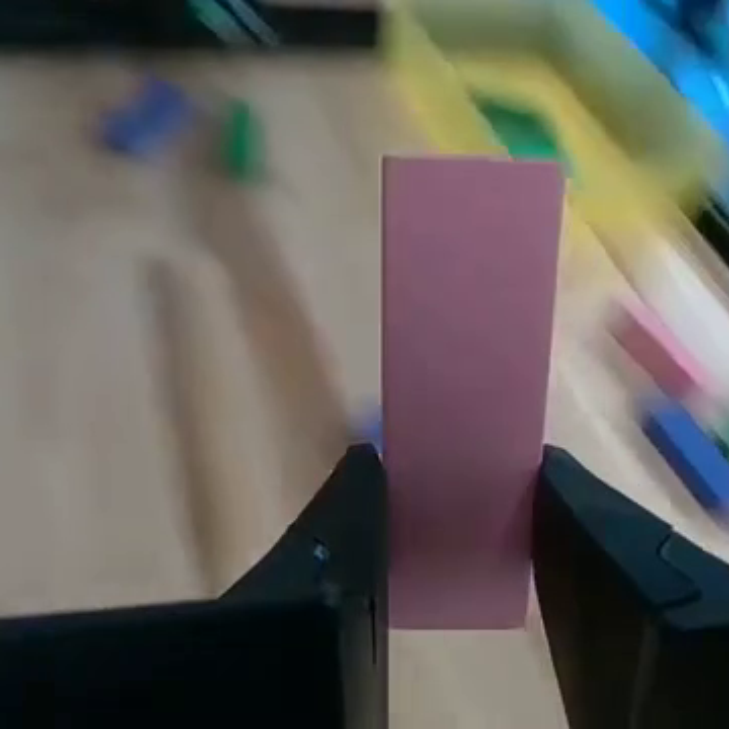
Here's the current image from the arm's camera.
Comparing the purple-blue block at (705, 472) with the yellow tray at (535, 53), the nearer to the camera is the purple-blue block.
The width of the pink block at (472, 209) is 2 cm.
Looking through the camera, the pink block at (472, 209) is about 8 cm away.
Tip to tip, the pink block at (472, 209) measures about 7 cm.
